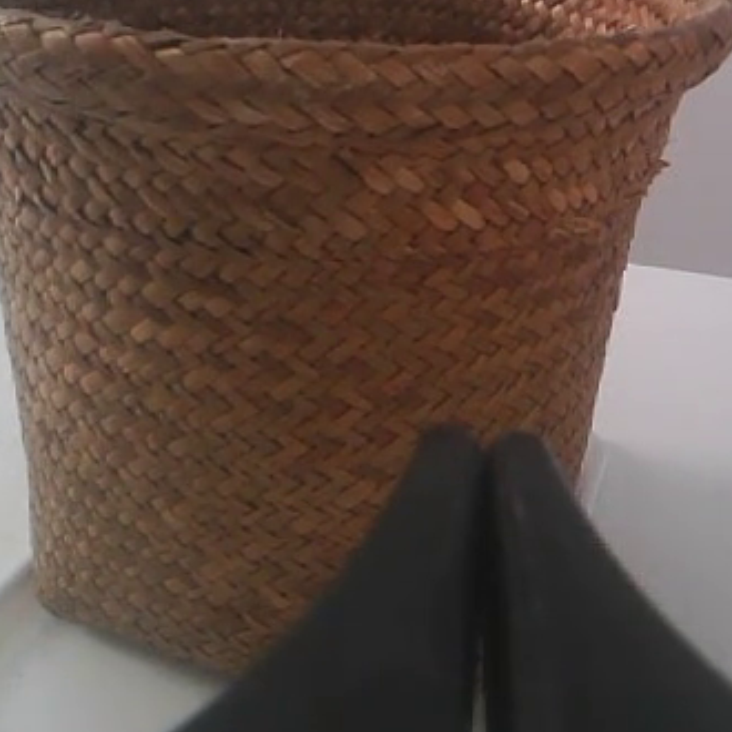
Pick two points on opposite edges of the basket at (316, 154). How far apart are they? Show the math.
True size ≈ 19.9 cm
Opposite edges: (6, 313), (672, 117)
Size in pixels = sqrt((672 - 6)^2 + (313 - 117)^2) = 694 px
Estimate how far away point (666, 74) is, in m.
0.263
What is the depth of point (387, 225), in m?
0.259
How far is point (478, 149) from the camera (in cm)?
25.4
